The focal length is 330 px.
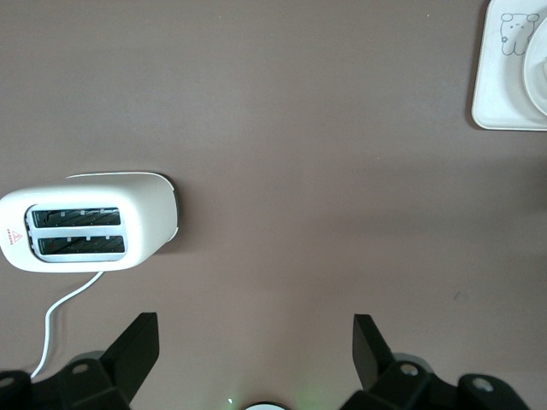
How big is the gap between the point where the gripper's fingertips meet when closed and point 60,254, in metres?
0.452

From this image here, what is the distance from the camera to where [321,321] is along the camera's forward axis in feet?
2.186

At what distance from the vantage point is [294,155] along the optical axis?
0.597 meters

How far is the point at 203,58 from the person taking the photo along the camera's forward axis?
1.854 ft

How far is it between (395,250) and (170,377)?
0.541m

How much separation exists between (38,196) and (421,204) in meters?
0.622

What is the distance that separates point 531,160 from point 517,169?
27mm

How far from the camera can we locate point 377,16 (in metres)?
0.543

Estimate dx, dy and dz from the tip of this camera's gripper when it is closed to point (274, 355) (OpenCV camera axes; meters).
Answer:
(0.007, 0.244, 0.523)

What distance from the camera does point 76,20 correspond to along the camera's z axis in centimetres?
55.8

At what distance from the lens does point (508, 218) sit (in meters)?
0.609

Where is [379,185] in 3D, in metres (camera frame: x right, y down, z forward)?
(0.189, -0.042, 0.603)

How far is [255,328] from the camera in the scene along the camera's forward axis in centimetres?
67.4

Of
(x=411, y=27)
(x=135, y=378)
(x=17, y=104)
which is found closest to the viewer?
(x=135, y=378)

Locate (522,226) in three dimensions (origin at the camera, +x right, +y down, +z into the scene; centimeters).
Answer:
(46.0, 3.4, 61.2)

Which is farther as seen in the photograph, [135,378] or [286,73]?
[286,73]

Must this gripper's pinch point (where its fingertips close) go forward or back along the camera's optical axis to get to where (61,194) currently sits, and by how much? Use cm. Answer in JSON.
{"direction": "forward", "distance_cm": 30.2}

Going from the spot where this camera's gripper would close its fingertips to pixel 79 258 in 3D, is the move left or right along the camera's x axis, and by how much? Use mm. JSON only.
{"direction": "left", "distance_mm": 283}

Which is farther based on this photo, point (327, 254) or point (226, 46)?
point (327, 254)

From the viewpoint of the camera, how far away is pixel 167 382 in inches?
27.94

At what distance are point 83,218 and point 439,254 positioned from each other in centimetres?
62.5

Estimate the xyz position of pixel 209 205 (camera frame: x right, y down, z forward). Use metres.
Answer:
(-0.124, -0.006, 0.621)

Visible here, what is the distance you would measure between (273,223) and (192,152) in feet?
0.649

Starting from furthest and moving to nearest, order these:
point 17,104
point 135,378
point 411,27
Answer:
point 17,104 → point 411,27 → point 135,378

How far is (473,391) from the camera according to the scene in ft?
0.302

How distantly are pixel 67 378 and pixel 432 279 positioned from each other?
657mm
